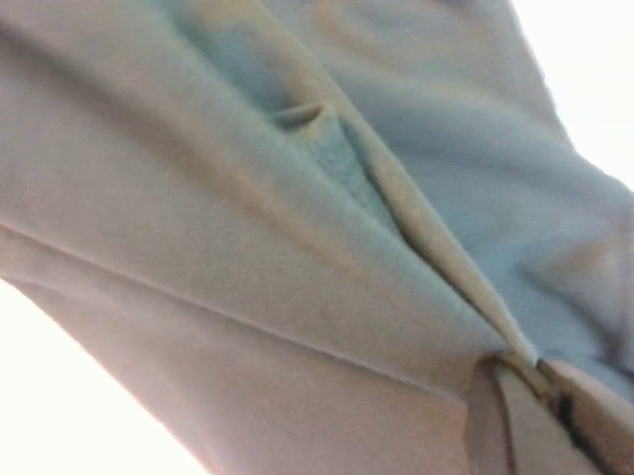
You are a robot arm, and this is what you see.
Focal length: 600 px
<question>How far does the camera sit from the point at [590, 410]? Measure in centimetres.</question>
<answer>9.2 centimeters</answer>
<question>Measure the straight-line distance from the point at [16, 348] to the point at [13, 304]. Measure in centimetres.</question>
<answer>1.8 centimeters</answer>
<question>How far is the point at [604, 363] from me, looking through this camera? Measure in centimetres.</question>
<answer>26.0 centimeters</answer>
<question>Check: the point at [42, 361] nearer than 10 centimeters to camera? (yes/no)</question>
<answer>No</answer>
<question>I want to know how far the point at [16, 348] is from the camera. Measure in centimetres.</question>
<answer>24.1 centimeters</answer>
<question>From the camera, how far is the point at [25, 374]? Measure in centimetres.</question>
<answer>24.1 centimeters</answer>
